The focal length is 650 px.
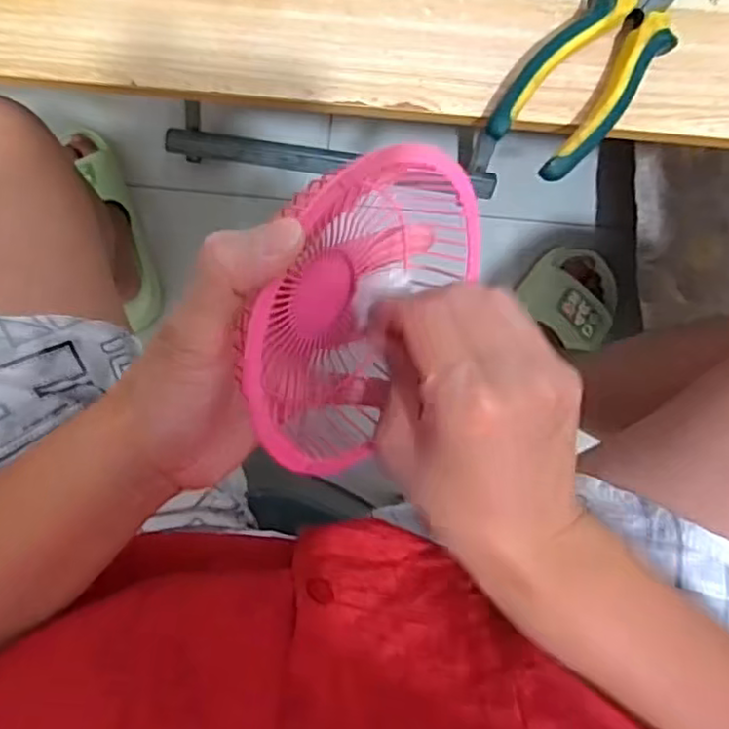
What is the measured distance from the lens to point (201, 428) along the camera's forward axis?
229 millimetres

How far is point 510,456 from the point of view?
0.248 metres

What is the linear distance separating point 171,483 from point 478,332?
13.2 cm

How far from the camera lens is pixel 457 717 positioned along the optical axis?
28.1cm

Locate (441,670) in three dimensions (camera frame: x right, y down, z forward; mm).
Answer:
(27, 123, 297)

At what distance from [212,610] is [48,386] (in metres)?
0.156

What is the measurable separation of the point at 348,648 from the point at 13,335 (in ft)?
0.750

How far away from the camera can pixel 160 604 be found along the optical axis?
0.870 ft

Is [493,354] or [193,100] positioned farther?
[193,100]

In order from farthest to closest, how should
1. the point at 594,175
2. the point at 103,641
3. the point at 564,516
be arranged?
1. the point at 594,175
2. the point at 564,516
3. the point at 103,641

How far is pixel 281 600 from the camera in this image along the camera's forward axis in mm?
295

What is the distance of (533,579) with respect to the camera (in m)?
0.270

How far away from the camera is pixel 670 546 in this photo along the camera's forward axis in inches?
16.05

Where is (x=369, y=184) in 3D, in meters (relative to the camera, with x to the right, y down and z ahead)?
(0.000, -0.074, 0.262)

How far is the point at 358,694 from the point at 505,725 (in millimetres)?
55

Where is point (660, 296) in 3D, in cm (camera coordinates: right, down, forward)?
(29.5, -7.7, 74.5)

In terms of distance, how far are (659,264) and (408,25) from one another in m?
0.492

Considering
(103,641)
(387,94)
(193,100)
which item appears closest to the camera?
(103,641)

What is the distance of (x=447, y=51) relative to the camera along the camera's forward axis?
0.370 metres

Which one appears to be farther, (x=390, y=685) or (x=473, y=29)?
(x=473, y=29)

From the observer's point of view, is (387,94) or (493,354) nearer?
(493,354)

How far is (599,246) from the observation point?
866 millimetres

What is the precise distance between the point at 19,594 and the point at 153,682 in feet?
0.193
